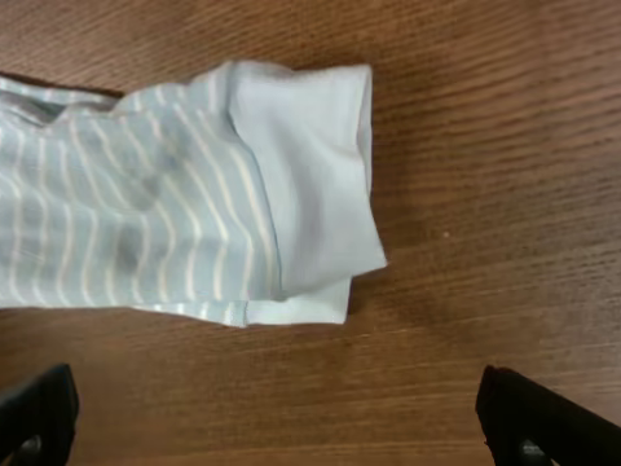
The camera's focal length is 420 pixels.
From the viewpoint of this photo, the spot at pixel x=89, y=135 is 149 mm away.
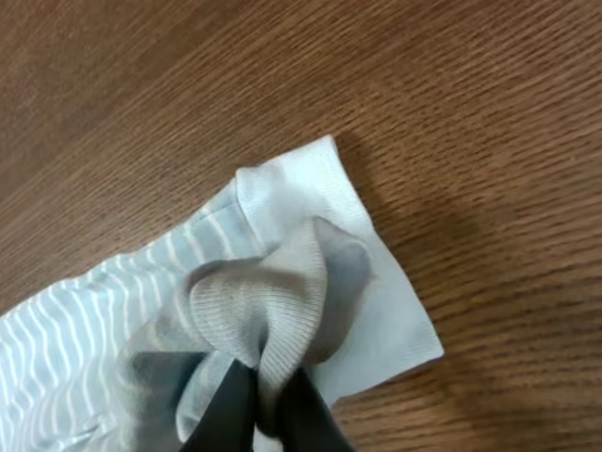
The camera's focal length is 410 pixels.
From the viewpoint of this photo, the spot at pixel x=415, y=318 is 117 mm away.
